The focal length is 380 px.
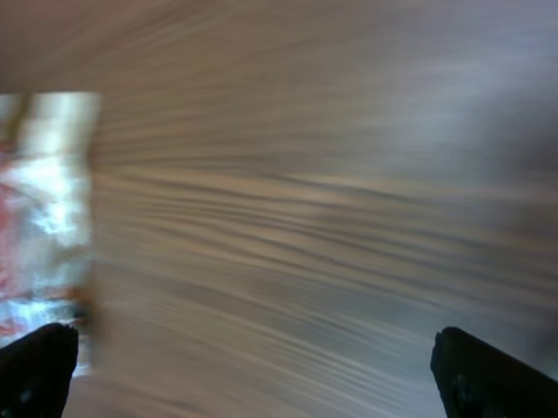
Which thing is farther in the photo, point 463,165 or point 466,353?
point 463,165

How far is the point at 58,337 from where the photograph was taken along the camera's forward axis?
0.085 meters

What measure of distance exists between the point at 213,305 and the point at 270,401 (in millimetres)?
63

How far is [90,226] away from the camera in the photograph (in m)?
0.274

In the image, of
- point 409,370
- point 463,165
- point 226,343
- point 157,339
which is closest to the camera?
point 463,165

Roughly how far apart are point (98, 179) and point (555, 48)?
0.844ft

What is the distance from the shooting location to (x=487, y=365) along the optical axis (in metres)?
0.076

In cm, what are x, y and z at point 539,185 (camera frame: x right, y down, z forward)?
(9.2, -0.8, 13.8)

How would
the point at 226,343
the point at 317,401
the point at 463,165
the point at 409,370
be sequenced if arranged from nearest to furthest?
the point at 463,165
the point at 409,370
the point at 317,401
the point at 226,343

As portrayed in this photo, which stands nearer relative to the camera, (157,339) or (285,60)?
(285,60)

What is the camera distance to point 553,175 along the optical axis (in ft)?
0.443

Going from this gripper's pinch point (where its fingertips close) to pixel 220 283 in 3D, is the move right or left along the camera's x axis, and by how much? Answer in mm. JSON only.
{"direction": "left", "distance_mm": 29}

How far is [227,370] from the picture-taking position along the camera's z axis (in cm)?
22.9

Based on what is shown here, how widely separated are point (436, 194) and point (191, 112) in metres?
0.133

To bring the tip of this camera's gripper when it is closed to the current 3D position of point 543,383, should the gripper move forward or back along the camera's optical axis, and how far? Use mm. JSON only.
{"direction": "back", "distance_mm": 28}

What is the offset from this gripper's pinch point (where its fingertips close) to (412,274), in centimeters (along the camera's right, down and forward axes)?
(6.3, -0.6, 7.0)

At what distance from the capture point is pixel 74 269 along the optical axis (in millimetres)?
292

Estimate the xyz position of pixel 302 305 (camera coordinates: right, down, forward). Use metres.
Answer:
(0.012, 0.050, 0.194)

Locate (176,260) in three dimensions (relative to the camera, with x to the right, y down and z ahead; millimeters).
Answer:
(-65, 33, 234)

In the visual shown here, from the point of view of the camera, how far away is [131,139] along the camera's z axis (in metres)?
0.235

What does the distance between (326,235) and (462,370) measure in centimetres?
10.1

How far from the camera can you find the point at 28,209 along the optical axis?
281 mm

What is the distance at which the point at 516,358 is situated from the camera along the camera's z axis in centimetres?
15.1

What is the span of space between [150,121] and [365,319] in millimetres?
165

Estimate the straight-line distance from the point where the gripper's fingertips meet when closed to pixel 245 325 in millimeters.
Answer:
126

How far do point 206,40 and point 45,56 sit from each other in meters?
0.154

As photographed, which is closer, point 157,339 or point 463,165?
point 463,165
